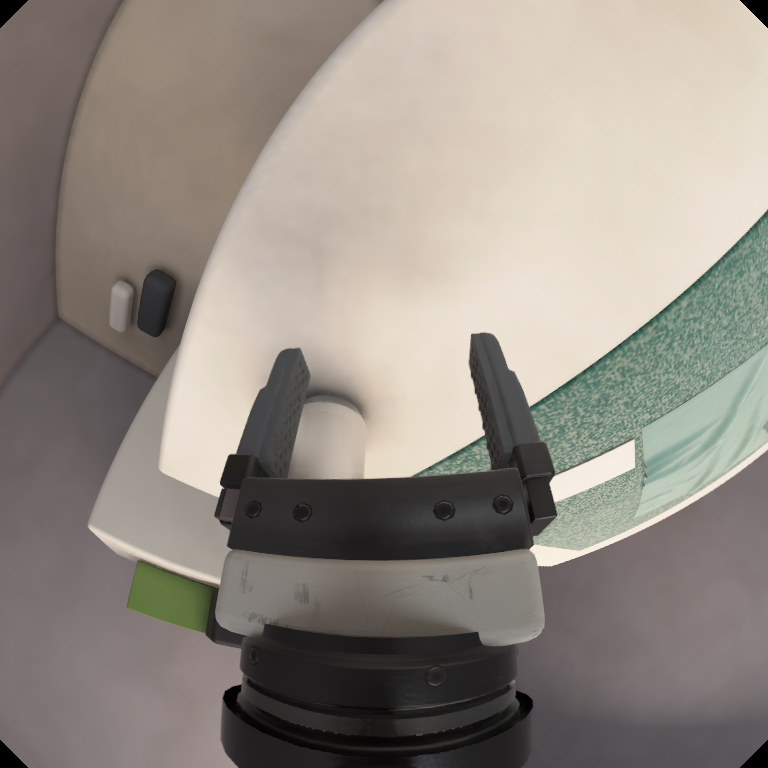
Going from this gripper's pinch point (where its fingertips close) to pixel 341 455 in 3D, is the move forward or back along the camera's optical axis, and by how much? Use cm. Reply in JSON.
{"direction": "forward", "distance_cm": 5.4}

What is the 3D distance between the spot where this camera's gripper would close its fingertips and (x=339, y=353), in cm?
6.9

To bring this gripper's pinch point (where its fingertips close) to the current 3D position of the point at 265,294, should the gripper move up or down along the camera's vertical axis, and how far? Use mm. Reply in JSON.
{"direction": "up", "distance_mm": 37}

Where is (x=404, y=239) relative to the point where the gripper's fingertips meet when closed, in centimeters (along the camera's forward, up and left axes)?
(1.0, 5.7, -0.9)

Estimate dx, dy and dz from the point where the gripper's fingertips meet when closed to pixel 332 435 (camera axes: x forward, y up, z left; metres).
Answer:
(0.060, -0.044, 0.032)

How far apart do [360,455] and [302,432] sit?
40 millimetres

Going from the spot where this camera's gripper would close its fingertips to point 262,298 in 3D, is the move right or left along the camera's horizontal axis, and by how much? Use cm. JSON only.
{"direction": "left", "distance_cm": 6.9}

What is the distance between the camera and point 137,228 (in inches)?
29.85

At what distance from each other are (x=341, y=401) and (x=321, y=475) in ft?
0.197

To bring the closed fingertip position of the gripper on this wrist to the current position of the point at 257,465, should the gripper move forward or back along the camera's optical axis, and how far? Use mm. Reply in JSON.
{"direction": "back", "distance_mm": 41}

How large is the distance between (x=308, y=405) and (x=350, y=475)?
56 mm

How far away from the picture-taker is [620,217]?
4.61 inches

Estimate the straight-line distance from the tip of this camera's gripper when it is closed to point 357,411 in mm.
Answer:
98

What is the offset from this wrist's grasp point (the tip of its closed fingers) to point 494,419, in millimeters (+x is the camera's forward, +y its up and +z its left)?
(-38, -23, -33)

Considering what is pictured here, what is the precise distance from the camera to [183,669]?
25.65 inches

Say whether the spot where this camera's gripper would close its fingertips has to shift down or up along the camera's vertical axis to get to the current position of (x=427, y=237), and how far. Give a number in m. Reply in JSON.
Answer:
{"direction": "up", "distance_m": 0.058}

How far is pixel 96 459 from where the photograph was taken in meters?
0.889

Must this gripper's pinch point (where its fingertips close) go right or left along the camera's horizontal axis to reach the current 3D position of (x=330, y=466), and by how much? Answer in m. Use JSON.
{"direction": "left", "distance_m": 0.032}

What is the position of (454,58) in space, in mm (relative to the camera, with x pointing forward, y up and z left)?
(76, 131, -28)

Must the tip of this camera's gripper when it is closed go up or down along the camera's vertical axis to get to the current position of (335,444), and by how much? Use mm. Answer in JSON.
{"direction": "down", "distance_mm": 49}
